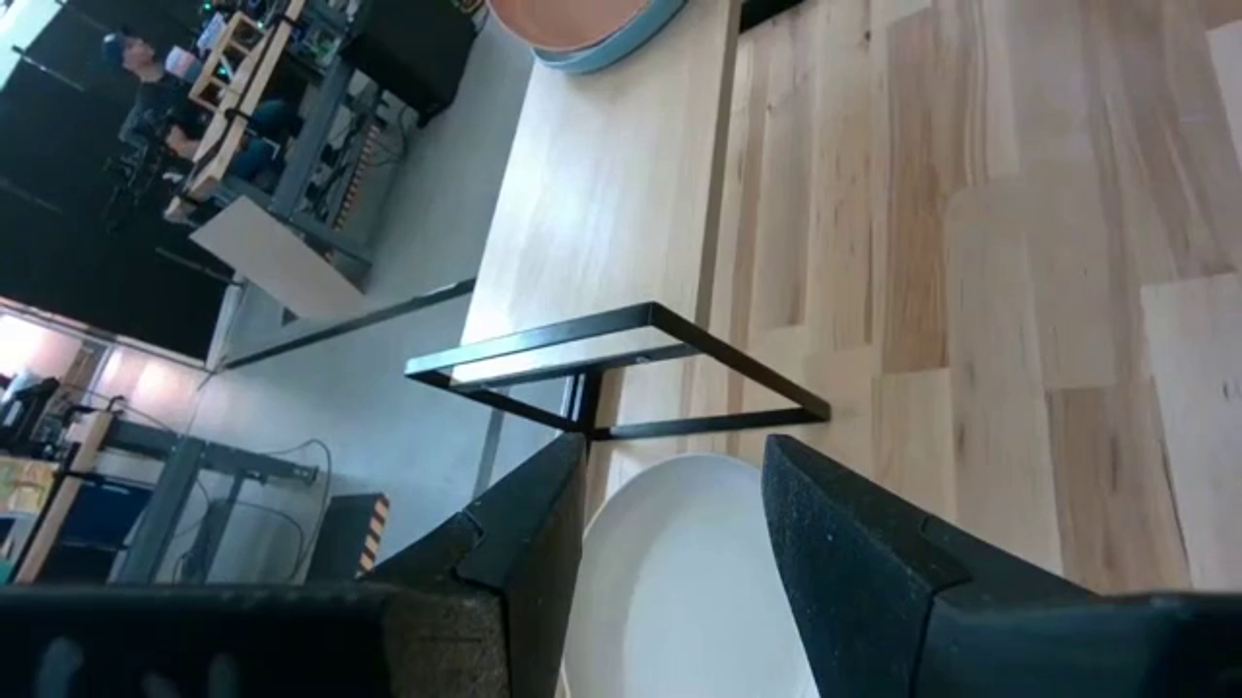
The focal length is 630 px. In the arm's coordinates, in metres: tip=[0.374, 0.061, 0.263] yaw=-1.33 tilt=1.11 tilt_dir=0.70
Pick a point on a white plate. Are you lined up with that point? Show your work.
White plate: at (684, 631)
Where the gripper would land if lowered vertically: (1049, 647)
Offset right in the picture ≈ -0.197 m
Offset up in the picture ≈ 0.028 m
Picture right, in the arm's axes = (cos(yaw), sin(yaw)) = (cos(-1.33), sin(-1.33)) = (0.238, -0.971)
Picture up, in the arm's axes = (-sin(yaw), cos(yaw)) = (0.971, 0.238)
Move = offset right × picture right + offset up × picture up = -0.197 × (0.238, -0.971) + 0.028 × (0.971, 0.238) = (-0.020, 0.198) m
Target = tip + move = (0.374, 0.061) + (-0.020, 0.198) = (0.354, 0.259) m
Distance to move = √((-0.020)² + 0.198²) = 0.199 m
Lined up (within 0.02 m)? 0.199 ≥ 0.02, so no
